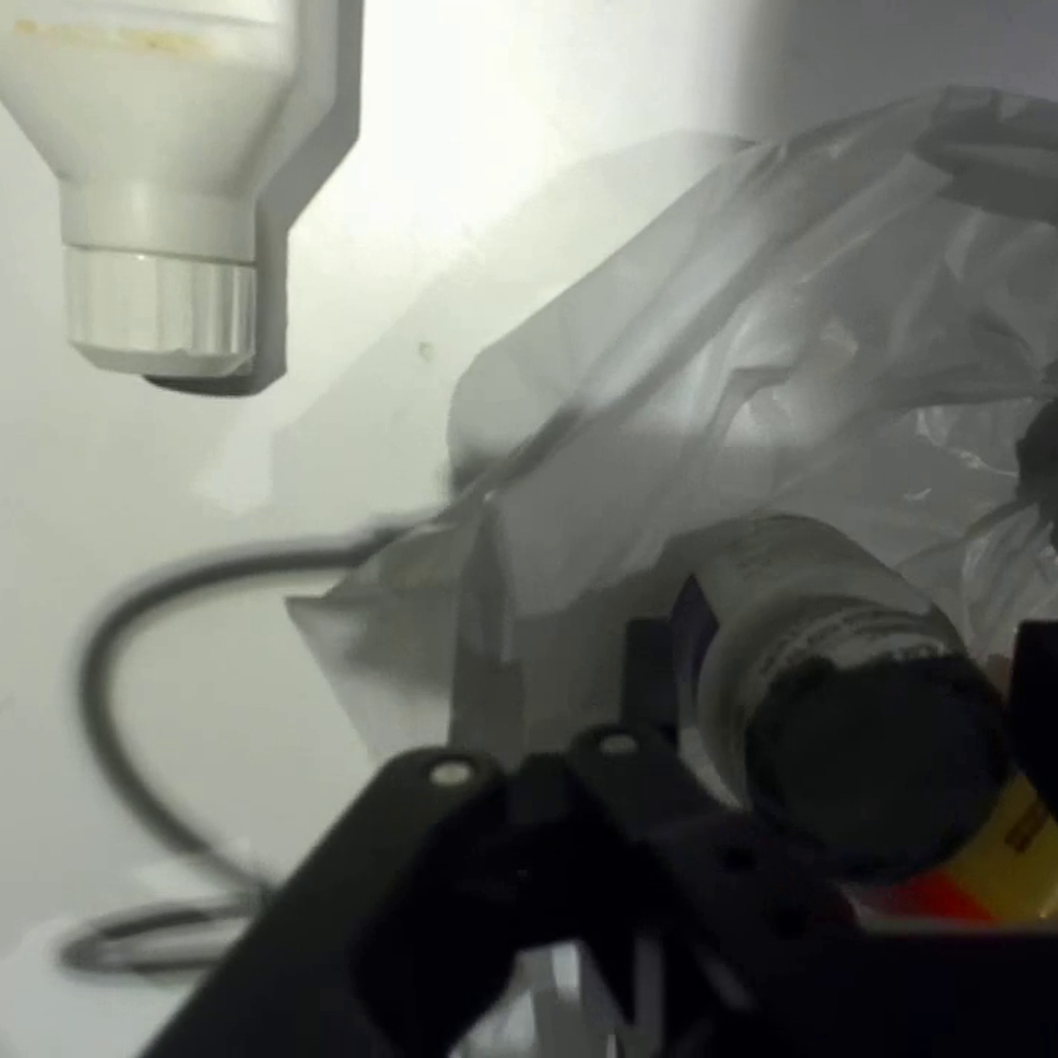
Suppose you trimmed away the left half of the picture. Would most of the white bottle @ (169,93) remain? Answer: no
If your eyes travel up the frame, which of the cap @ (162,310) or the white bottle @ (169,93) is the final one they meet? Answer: the white bottle
